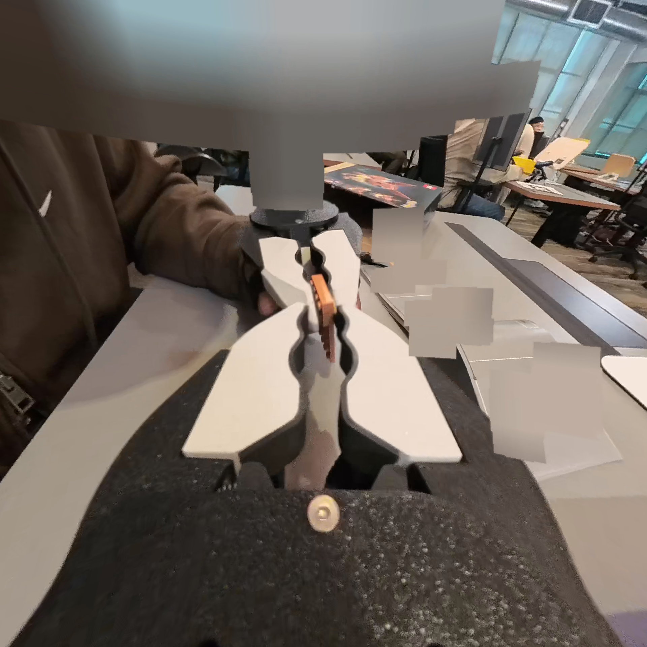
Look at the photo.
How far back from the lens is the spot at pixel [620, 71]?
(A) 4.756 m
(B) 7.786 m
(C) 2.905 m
(A)
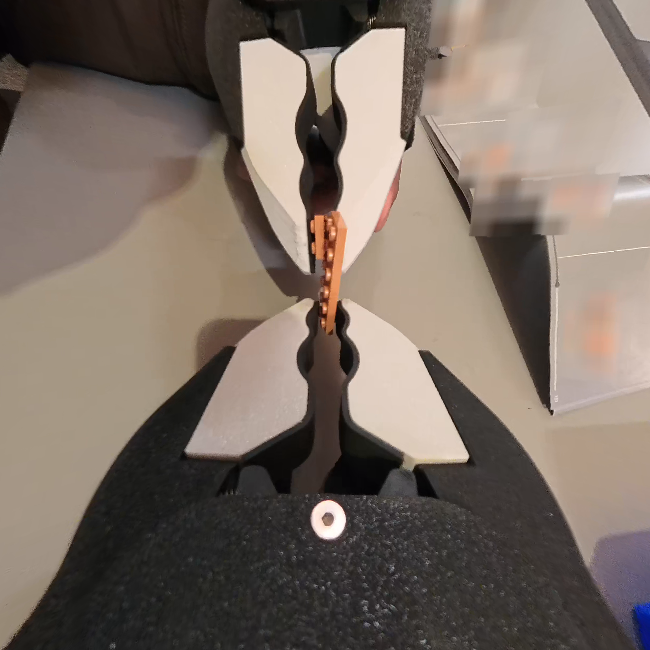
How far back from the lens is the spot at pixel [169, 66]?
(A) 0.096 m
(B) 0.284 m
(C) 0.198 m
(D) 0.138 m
(C)
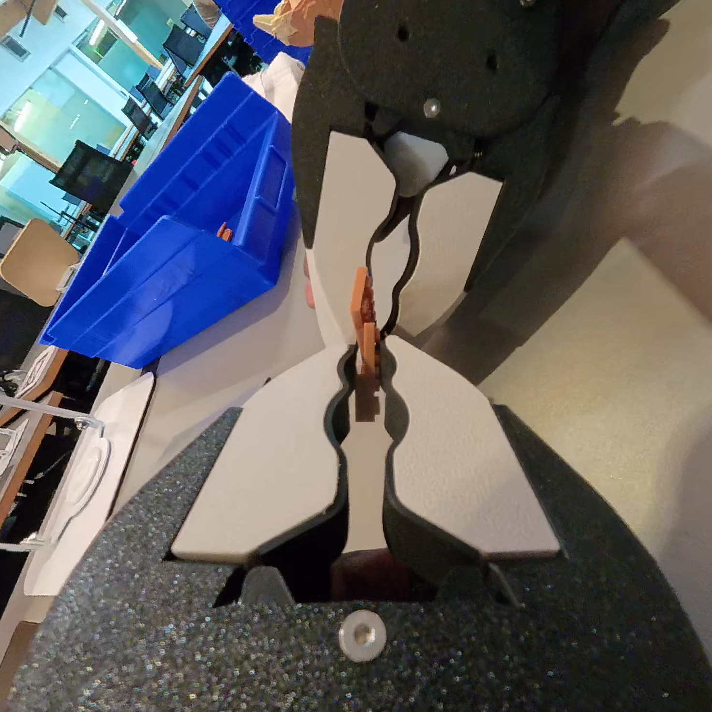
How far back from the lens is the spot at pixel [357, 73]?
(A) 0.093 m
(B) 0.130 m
(B)
